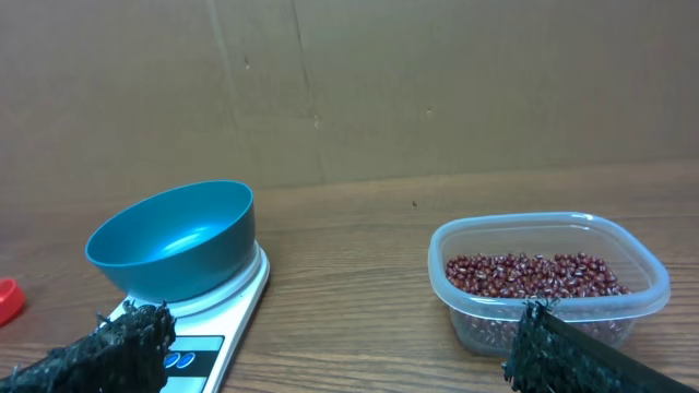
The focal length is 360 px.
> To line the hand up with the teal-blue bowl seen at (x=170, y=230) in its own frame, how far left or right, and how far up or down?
left by 8.6 inches, then down by 5.8 inches
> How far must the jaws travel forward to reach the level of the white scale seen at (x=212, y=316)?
around 7.5 inches
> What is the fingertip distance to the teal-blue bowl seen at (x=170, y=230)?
around 15.8 inches
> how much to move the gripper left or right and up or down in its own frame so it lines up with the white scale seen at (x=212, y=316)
left by 5.2 inches, then down by 7.0 inches
